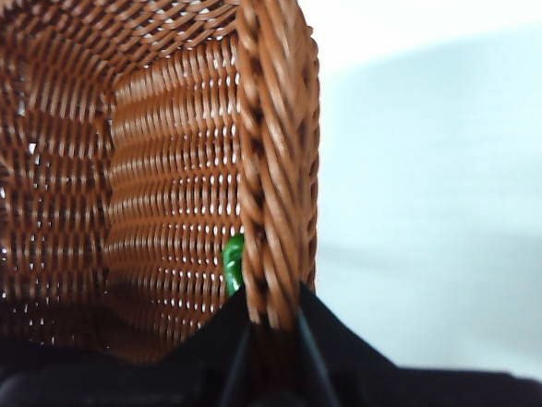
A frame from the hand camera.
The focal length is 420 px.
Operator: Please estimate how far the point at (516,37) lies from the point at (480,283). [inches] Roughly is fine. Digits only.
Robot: 7
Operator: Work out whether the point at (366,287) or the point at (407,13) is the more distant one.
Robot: point at (407,13)
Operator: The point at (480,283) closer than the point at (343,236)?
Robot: yep
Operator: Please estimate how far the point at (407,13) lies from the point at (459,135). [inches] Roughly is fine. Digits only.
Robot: 5
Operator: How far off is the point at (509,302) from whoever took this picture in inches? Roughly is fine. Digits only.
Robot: 9
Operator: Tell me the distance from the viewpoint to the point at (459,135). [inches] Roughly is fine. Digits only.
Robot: 11
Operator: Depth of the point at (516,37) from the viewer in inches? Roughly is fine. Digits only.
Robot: 11
